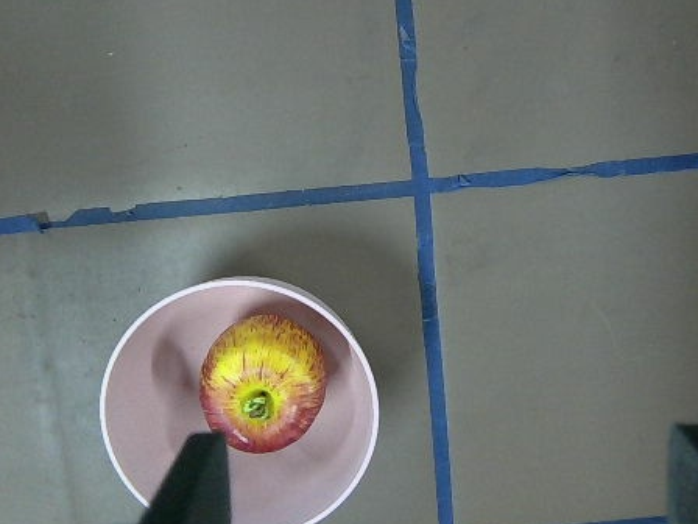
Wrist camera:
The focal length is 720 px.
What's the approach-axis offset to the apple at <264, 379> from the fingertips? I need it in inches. About 8.7in.
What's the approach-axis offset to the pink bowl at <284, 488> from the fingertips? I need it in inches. About 10.3in.
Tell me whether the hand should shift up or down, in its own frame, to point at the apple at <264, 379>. Down.
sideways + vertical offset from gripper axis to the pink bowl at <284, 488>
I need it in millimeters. Left 76mm, down 149mm.
